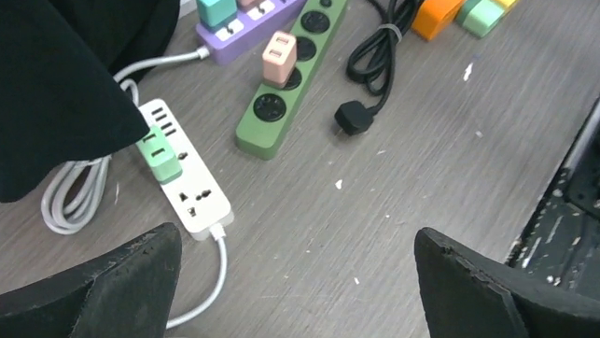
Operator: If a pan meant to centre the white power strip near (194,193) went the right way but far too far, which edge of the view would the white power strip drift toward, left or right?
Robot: Right.
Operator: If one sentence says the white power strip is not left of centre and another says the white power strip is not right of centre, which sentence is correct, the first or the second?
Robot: The second.
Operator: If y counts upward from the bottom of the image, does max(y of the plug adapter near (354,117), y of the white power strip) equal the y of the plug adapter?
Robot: Yes.
